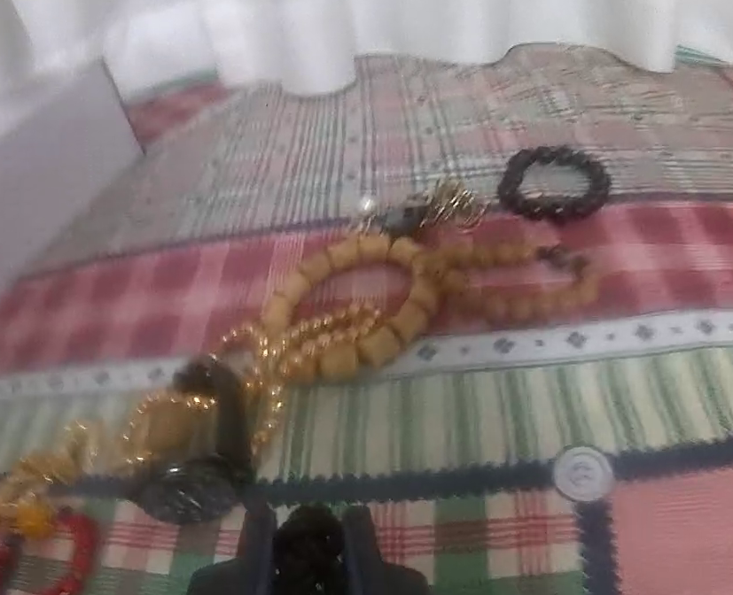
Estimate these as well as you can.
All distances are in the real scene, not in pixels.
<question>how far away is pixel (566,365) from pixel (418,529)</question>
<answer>93 millimeters</answer>
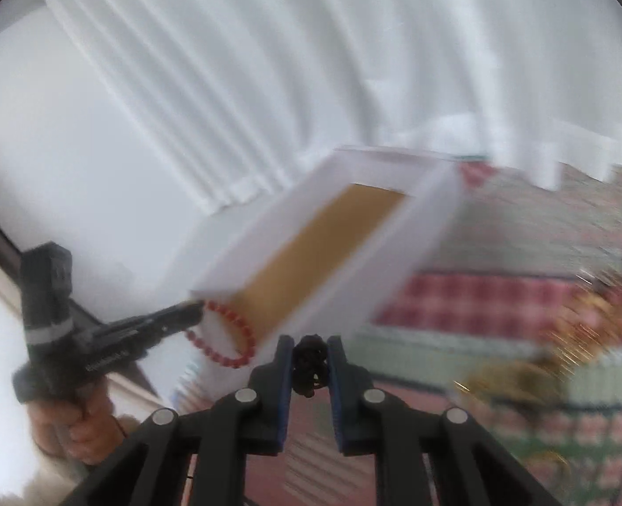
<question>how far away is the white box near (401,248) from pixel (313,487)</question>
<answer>328 millimeters</answer>
